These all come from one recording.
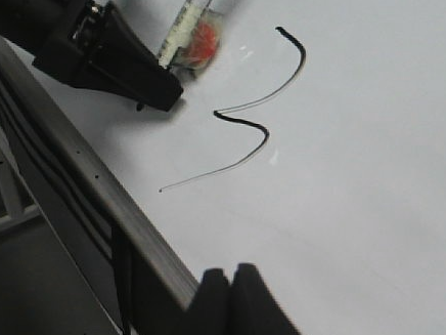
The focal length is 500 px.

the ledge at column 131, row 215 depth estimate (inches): 14
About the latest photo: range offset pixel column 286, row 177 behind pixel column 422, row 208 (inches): 2
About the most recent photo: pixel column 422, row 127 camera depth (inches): 11
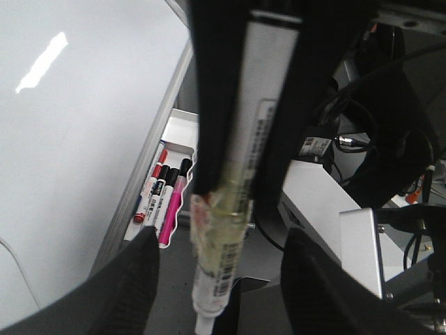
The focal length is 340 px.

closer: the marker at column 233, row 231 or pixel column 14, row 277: marker at column 233, row 231
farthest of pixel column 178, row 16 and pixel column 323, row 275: pixel column 178, row 16
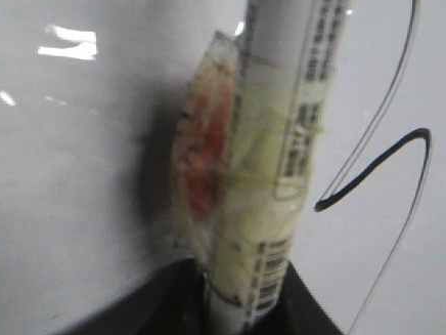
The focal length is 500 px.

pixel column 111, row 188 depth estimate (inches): 4
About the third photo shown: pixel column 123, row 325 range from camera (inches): 5
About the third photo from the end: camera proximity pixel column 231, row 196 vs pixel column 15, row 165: pixel column 231, row 196
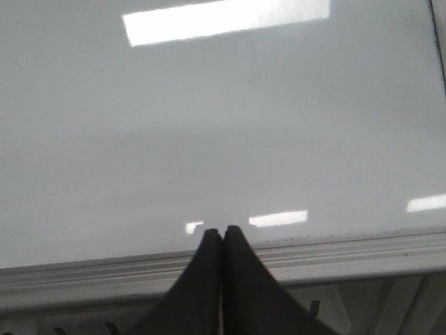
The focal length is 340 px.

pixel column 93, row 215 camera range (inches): 7
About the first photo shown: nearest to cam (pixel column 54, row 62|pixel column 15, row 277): pixel column 54, row 62
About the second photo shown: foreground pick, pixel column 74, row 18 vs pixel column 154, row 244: pixel column 154, row 244
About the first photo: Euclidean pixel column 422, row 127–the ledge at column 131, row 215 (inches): 8
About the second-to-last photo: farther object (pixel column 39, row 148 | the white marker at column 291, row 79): pixel column 39, row 148
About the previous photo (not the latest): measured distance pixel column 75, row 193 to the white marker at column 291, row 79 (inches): 2
